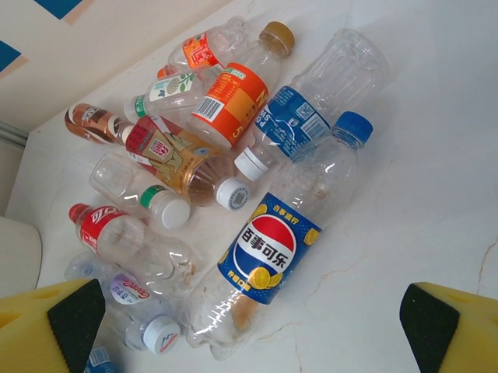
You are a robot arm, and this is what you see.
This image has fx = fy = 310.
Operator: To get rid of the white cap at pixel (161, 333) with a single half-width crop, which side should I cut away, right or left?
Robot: left
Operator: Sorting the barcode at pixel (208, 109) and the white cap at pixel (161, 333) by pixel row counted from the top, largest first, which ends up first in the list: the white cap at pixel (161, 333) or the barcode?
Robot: the white cap
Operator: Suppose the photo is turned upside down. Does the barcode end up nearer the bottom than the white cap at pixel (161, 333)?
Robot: yes
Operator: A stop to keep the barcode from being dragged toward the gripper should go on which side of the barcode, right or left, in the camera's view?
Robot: right
